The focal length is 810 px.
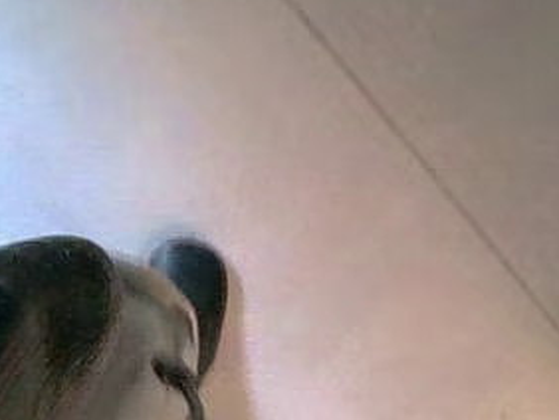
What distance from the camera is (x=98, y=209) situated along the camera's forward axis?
60.9 centimetres

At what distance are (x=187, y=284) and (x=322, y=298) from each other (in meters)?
0.103

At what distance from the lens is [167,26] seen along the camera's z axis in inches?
23.65

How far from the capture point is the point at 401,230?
1.997ft

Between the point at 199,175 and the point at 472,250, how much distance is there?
0.707 feet

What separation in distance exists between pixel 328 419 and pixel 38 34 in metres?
0.363

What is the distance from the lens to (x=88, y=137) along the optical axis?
605 mm

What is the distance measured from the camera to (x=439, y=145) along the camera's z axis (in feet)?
1.981

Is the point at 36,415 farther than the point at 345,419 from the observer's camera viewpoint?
No

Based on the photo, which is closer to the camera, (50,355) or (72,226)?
(50,355)

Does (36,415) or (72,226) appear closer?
(36,415)

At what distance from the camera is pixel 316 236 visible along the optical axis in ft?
1.999

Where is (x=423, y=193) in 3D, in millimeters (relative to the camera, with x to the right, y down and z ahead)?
(109, -13, 607)

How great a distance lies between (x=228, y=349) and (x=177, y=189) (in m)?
0.128

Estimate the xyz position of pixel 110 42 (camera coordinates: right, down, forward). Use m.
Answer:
(-0.125, -0.124, 0.602)

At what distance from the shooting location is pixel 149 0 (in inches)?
23.62

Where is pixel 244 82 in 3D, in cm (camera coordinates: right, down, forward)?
(-2.5, -9.5, 60.1)

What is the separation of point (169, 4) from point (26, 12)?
0.347ft

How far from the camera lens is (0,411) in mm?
70

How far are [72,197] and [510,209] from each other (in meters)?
0.331

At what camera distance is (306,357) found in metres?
0.616
